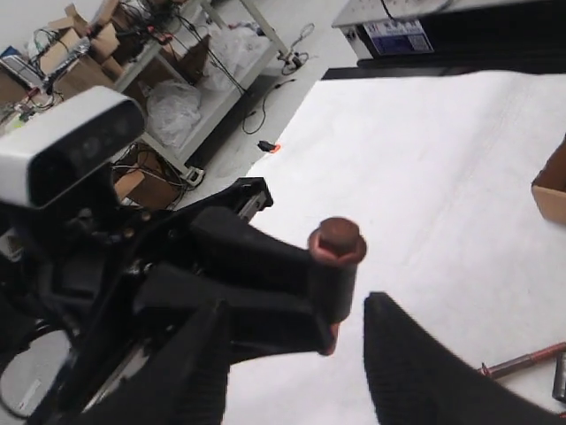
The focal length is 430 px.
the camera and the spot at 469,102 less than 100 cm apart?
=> yes
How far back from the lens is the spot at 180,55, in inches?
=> Estimated at 110.6 in.
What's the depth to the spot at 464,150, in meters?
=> 0.531 m.
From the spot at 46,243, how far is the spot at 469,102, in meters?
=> About 0.531 m, straight-line.
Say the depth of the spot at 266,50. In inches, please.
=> 98.6 in, roughly.
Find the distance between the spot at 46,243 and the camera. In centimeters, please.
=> 18.9 cm or so.
